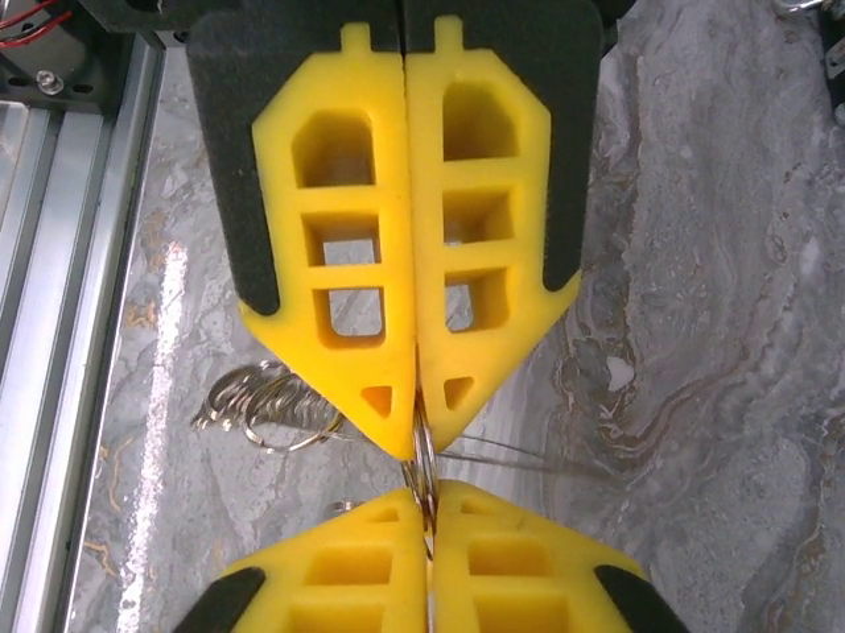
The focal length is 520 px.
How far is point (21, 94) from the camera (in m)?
0.30
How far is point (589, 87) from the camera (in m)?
0.07
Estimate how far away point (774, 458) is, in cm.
31.6
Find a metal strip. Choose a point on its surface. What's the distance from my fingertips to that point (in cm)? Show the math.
Where the fingertips would meet: pixel (430, 512), depth ~ 9.3 cm
Metal strip: pixel (77, 402), depth ~ 26.7 cm
Forward = object depth - fingertip depth = 26.7 - 9.3 = 17.4 cm
Right of the fingertips ~ -18.3 cm
Down from the fingertips ~ 1.0 cm
Distance = sqrt(forward**2 + right**2 + down**2) = sqrt(17.4**2 + (-18.3)**2 + 1.0**2) = 25.3 cm
